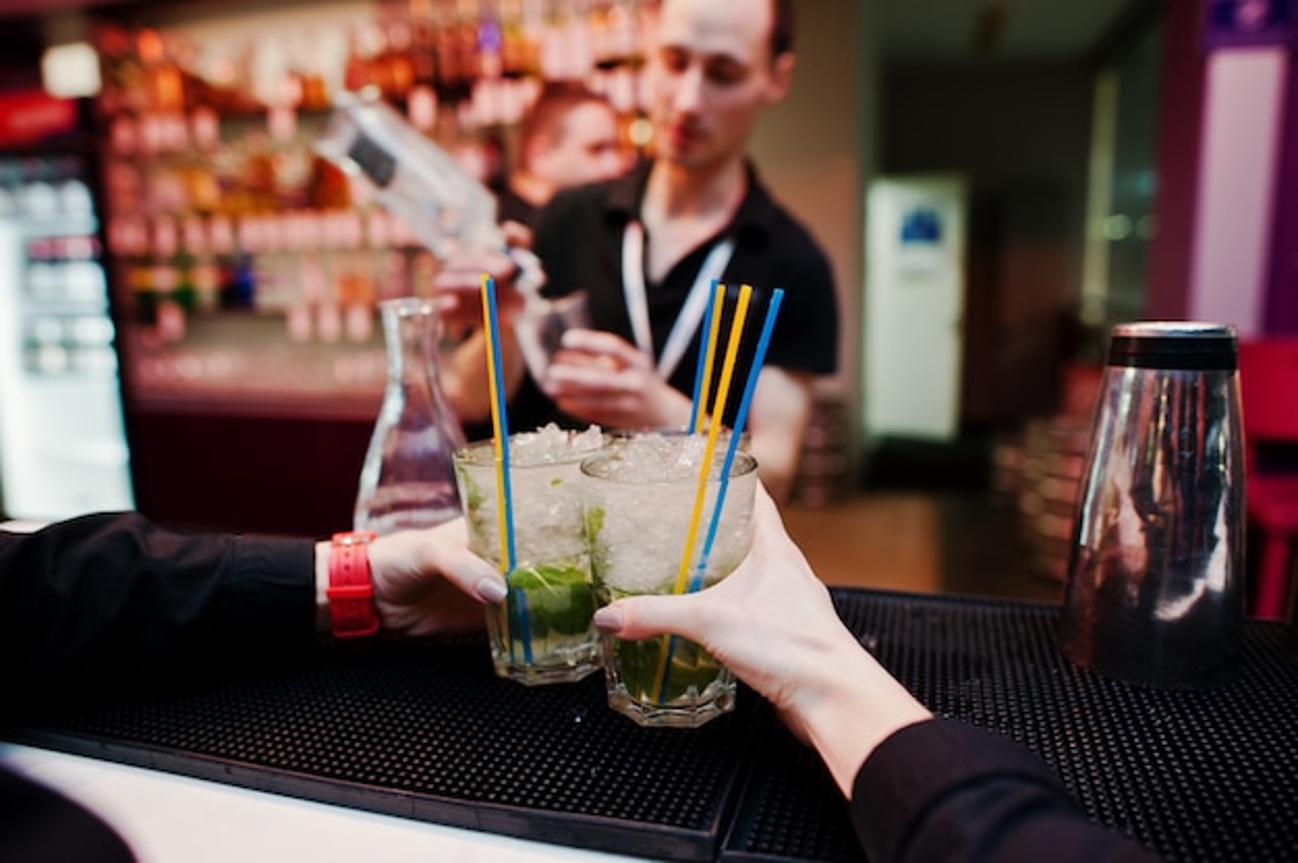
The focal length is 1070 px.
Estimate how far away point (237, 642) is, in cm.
58.8
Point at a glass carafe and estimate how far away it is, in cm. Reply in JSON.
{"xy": [409, 430], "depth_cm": 69.2}
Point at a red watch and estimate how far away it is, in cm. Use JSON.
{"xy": [351, 586], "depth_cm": 59.6}
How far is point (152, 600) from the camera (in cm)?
56.9
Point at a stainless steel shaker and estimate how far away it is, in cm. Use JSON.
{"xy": [1160, 513], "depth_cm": 55.2}
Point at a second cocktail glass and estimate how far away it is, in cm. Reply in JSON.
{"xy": [654, 565], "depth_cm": 50.1}
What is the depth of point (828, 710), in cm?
45.5
